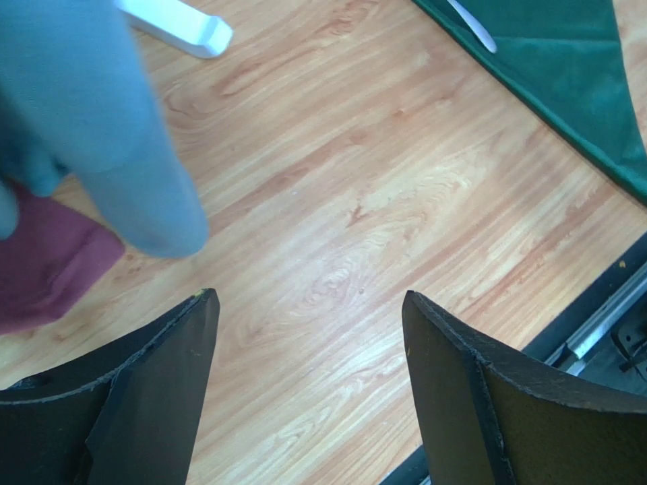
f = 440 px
Of the spot at pixel (388,409) and the napkin at (573,71), the one farther from the camera is the napkin at (573,71).
The distance separating the napkin at (573,71) and the spot at pixel (365,166) is roughly 28cm.
From the spot at pixel (388,409) to the spot at pixel (594,119) it is 39cm.
The depth of the spot at pixel (457,198) is 43cm.
